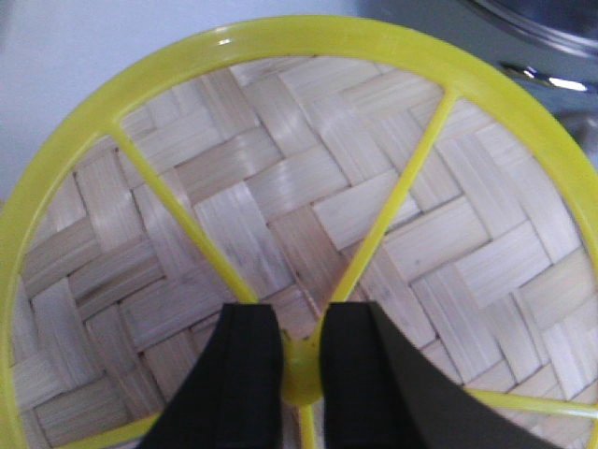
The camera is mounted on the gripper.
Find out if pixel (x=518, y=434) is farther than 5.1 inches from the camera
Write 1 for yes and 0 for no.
0
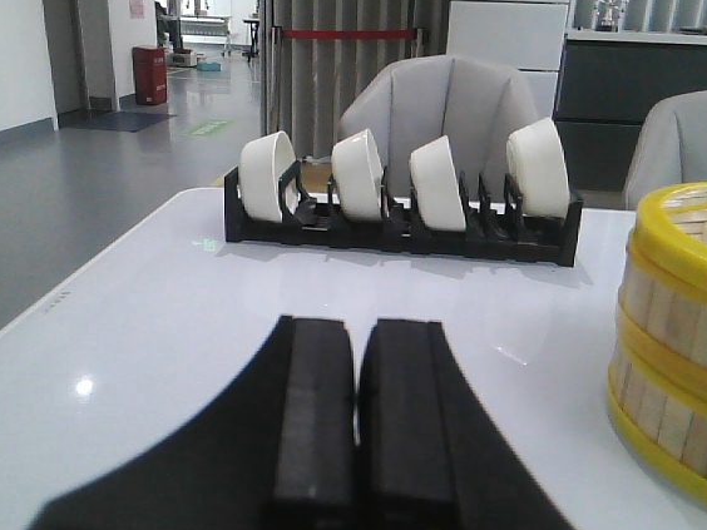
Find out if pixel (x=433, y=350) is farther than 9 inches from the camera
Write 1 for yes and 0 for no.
0
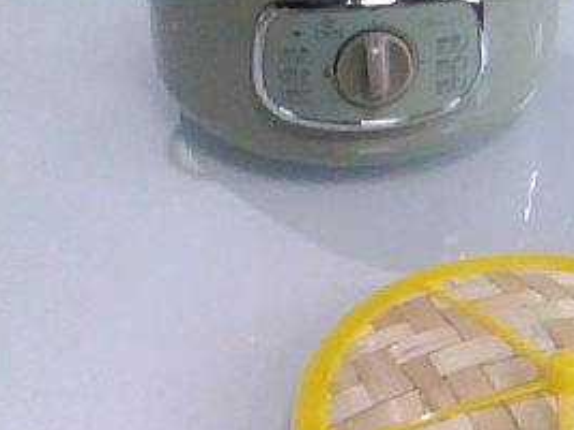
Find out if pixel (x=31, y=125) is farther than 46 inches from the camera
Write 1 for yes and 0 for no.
0
